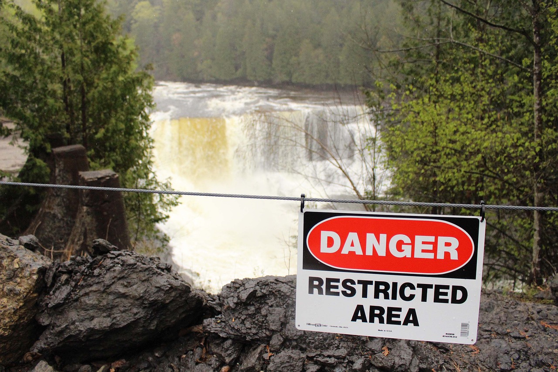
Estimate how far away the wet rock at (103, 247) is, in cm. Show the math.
Edges: (92, 252), (118, 248)
Real size: about 17.5 cm
Apparent size = sqrt((118 - 92)^2 + (252 - 248)^2) = 26 px
Focal length: about 450 px
Depth = focal length * real size / apparent size = 450 * 17.5 / 26 = 302.9 cm
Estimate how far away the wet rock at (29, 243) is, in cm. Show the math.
Edges: (20, 236), (39, 247)
Real size: about 15.8 cm
Apparent size = sqrt((39 - 20)^2 + (247 - 236)^2) = 22 px
Depth = focal length * real size / apparent size = 450 * 15.8 / 22 = 323.2 cm
